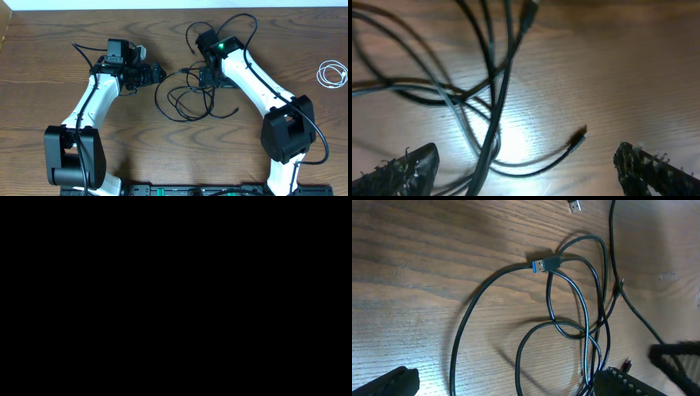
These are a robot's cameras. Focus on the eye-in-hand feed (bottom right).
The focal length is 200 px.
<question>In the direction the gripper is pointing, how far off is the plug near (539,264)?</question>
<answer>0.150 m.</answer>
